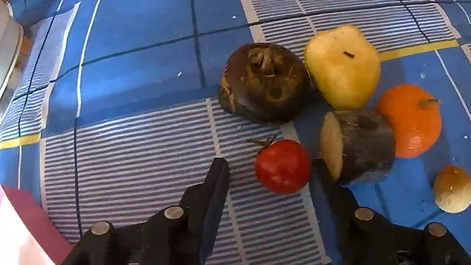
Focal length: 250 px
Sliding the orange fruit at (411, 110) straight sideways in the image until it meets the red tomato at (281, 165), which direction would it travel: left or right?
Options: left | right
left
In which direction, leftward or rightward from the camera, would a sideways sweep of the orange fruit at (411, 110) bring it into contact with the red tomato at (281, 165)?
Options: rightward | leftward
leftward
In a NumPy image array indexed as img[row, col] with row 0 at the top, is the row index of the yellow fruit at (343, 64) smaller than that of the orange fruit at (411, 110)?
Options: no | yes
yes
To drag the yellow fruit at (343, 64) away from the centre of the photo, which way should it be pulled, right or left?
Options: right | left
right
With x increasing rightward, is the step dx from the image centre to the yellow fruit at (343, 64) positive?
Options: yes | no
yes
